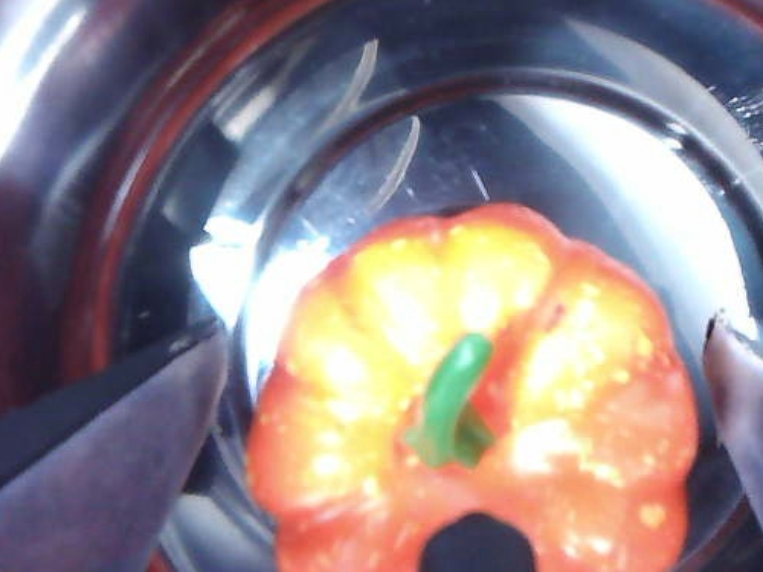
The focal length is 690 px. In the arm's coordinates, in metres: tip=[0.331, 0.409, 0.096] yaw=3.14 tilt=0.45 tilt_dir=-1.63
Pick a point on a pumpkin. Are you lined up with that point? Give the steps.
Pumpkin: pixel (486, 404)
Going straight down, the gripper lands at: (466, 336)
Error right in the image ≈ 0.002 m
Error up in the image ≈ -0.007 m
Image right, in the arm's axes = (cos(yaw), sin(yaw)) = (cos(3.14), sin(3.14)) = (-1.000, 0.002)
Image up, in the arm's axes = (-sin(yaw), cos(yaw)) = (-0.002, -1.000)
Move = error right · image right + error up · image up = 0.002 · (-1.000, 0.002) + (-0.007) · (-0.002, -1.000) = (-0.002, 0.007) m
Goal = tip + move = (0.331, 0.409) + (-0.002, 0.007) = (0.329, 0.416) m
Length of the move = √((-0.002)² + 0.007²) = 0.007 m
Lined up (within 0.02 m)? 0.007 < 0.02, so yes
